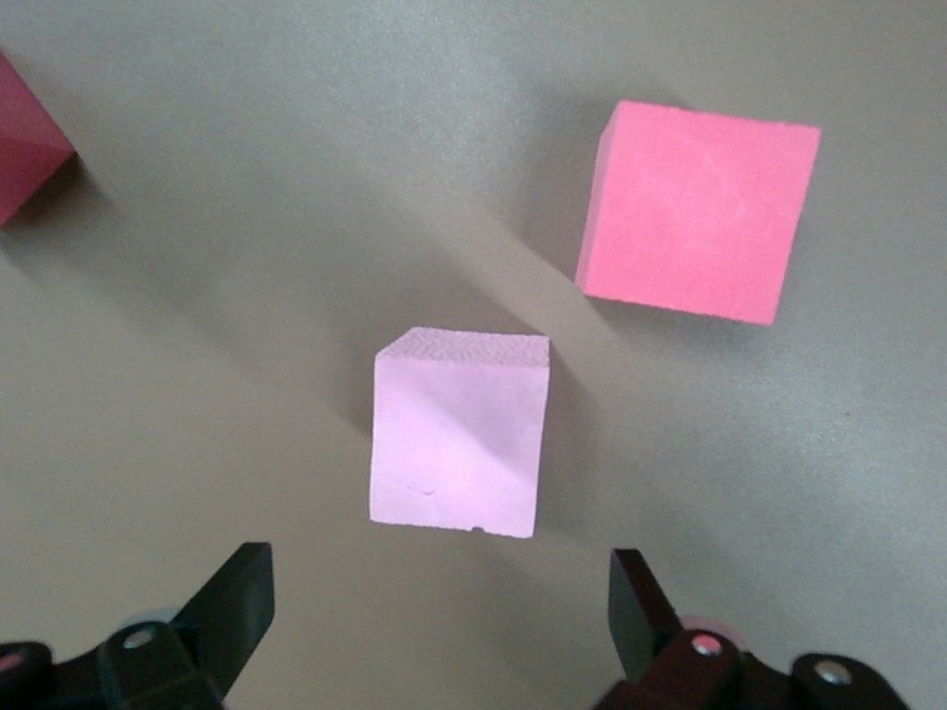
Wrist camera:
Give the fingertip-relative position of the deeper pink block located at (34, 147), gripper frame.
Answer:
It's 17.7 cm to the left, 14.5 cm up and 8.8 cm forward.
